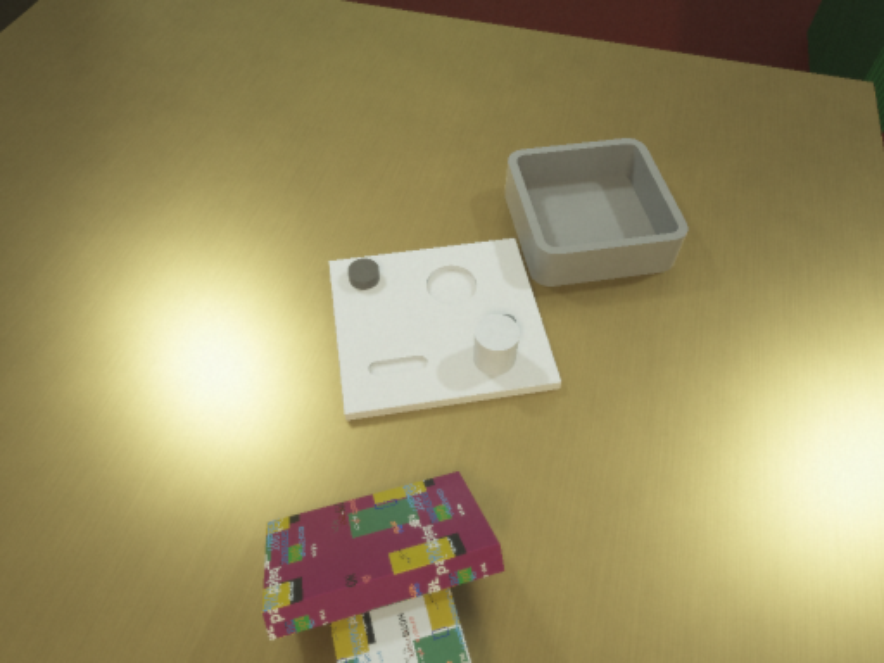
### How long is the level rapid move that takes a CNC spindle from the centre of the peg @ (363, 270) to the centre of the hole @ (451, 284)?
about 7.0 cm

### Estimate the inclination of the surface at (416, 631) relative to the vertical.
about 90 degrees

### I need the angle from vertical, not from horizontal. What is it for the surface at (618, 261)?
about 0 degrees

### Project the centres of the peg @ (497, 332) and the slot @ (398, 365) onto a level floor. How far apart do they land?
about 7.1 cm

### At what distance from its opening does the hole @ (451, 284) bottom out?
about 0.5 cm

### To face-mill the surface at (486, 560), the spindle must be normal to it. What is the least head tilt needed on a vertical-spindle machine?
about 51 degrees

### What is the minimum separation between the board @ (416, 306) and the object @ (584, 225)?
about 0.5 cm

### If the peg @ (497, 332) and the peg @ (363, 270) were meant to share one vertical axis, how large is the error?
about 12.6 cm

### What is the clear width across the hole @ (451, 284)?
about 4.1 cm

